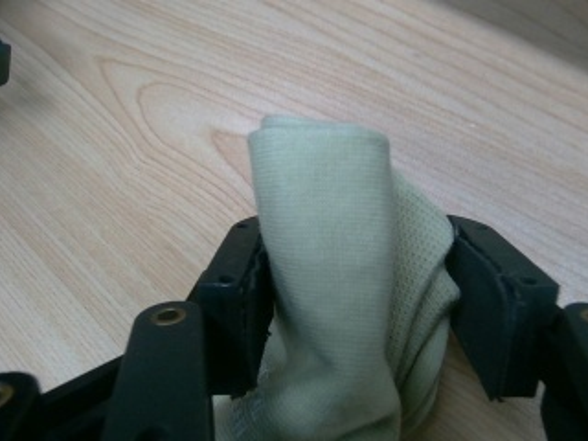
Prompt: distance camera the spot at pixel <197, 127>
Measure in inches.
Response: 6.0 inches

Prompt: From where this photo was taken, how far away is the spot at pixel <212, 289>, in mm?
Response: 71 millimetres

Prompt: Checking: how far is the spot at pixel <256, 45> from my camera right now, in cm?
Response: 15.5 centimetres

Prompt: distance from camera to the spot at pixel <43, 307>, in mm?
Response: 151 millimetres

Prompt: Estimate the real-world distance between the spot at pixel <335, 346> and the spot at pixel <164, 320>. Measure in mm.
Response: 30 millimetres

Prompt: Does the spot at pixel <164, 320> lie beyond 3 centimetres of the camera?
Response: yes

